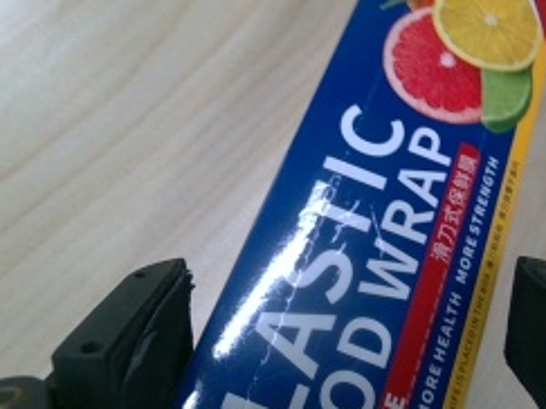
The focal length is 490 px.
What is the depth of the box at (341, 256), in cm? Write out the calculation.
Physical span ≈ 4.4 cm
Opposite edges: (251, 233), (490, 295)
Span in the image = sqrt((490 - 251)^2 + (295 - 233)^2) = 247 px
Depth = focal length * physical span / span in the image = 490 * 4.4 / 247 = 8.7 cm
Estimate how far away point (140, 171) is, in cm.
15.4
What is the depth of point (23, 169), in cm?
15.0
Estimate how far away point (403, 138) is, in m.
0.090
